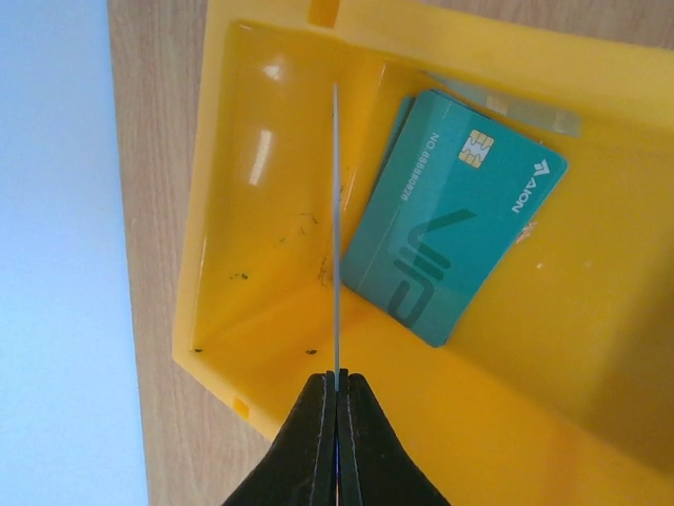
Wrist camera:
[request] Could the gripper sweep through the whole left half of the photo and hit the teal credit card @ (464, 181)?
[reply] No
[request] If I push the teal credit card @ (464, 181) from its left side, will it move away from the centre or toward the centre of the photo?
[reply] Away from the centre
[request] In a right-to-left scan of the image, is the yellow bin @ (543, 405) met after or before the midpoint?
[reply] Before
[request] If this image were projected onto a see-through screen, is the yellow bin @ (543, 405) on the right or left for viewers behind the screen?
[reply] Left
